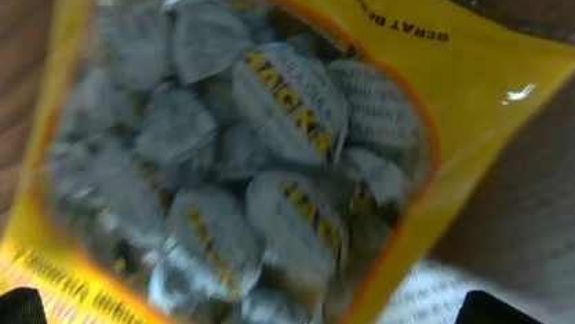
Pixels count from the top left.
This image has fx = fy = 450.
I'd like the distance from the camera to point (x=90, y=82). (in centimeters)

roughly 10.0cm

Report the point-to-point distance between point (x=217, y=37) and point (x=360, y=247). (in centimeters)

roughly 5.3cm

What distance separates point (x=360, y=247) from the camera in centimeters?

roughly 9.6cm

